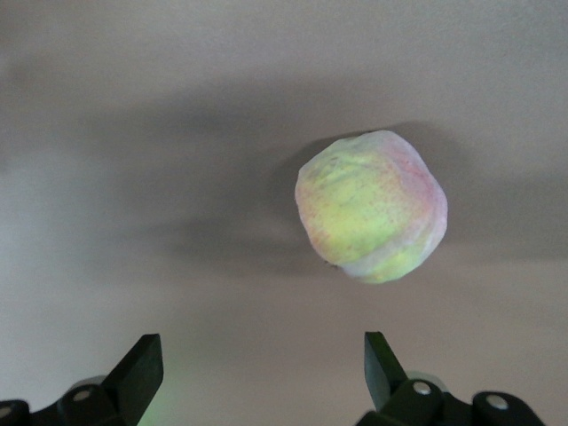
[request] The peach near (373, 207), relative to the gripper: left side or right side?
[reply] right
